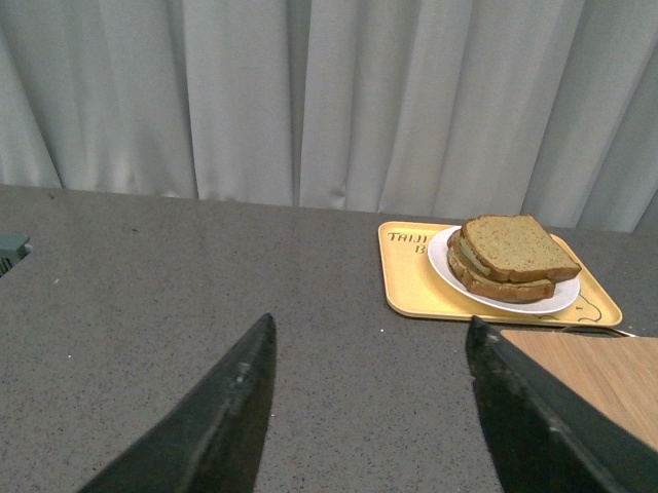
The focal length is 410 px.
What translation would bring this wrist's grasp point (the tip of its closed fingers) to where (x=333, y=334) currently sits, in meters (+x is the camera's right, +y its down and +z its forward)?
(-0.004, 0.078, 0.381)

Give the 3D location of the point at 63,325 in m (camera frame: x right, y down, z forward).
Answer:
(-0.306, 0.084, 0.469)

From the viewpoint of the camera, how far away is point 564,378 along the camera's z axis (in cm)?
42.8

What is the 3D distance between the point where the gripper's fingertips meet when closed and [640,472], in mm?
57

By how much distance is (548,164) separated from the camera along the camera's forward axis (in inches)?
27.74

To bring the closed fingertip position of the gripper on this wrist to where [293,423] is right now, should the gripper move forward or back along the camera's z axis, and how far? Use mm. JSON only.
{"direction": "forward", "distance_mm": 276}

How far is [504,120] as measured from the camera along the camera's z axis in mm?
642

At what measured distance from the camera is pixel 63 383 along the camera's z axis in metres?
0.40

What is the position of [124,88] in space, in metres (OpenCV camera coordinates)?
(-0.316, -0.254, 0.632)

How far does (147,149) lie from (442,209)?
20.75 inches

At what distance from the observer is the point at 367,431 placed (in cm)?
37.3

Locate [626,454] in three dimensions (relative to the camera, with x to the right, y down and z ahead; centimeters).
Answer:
(4.4, 3.0, 6.0)

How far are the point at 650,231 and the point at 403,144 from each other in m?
0.51

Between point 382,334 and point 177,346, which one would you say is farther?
point 382,334

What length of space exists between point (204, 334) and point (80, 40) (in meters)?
0.50

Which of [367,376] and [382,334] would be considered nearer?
[367,376]

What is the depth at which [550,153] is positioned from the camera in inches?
27.31

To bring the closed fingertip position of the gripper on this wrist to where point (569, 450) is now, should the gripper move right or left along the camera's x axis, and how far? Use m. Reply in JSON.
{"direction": "right", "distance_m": 0.027}

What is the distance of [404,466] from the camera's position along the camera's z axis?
0.35m

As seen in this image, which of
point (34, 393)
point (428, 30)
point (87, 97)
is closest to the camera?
point (34, 393)

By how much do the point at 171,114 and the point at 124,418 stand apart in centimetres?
48.7

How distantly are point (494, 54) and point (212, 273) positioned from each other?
1.682 feet

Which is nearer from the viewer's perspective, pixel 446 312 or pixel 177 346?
pixel 177 346

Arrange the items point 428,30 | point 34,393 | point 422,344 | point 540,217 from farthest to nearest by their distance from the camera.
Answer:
point 540,217, point 428,30, point 422,344, point 34,393

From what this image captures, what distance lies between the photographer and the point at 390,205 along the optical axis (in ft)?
2.42

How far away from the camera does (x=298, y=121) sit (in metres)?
0.68

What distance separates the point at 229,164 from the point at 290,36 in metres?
0.23
